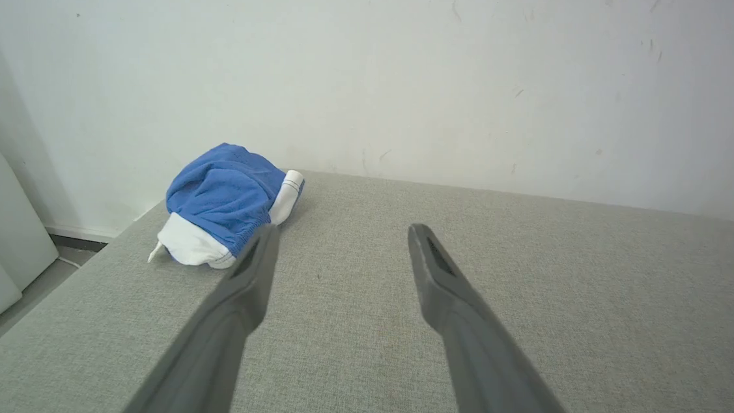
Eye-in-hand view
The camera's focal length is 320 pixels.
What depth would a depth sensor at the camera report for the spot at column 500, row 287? roughly 11.4 inches
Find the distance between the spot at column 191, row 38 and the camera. roughly 20.4 inches
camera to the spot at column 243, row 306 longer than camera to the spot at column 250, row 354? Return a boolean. false
